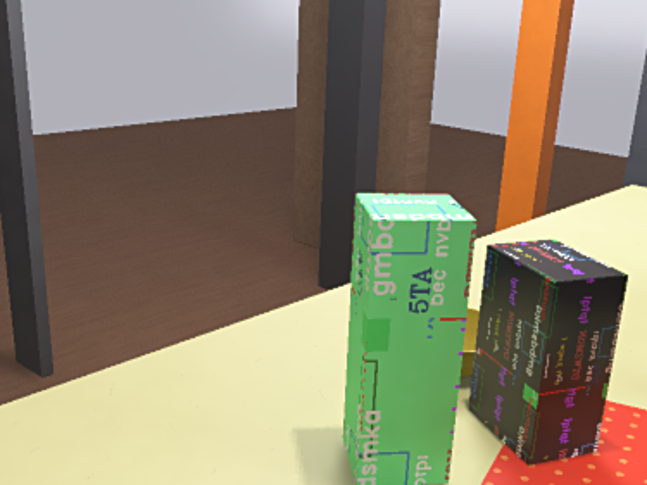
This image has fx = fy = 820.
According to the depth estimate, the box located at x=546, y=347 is 583 mm from the camera.
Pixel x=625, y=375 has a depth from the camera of 774 mm.
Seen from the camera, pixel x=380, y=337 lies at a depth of 546 mm.
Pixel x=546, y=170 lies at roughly 2385 mm from the camera.
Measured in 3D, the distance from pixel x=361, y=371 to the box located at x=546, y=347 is 137 mm.
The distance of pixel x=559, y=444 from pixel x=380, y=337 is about 185 mm.
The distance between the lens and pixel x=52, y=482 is 576 mm.
